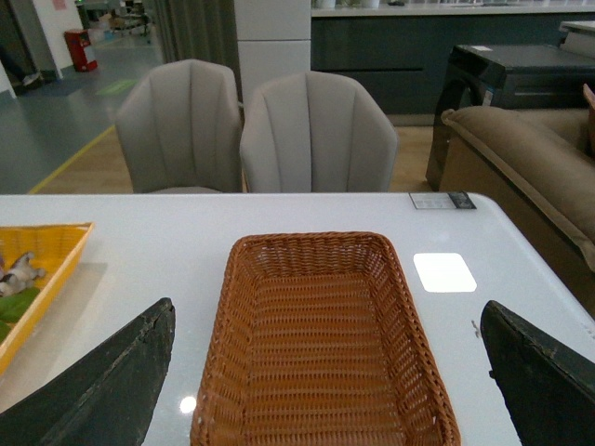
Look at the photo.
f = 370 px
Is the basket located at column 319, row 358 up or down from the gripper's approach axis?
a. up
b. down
b
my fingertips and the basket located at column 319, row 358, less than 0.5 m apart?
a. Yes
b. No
a
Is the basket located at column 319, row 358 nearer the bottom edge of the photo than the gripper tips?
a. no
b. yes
b
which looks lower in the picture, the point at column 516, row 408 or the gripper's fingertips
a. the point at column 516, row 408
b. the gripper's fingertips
a
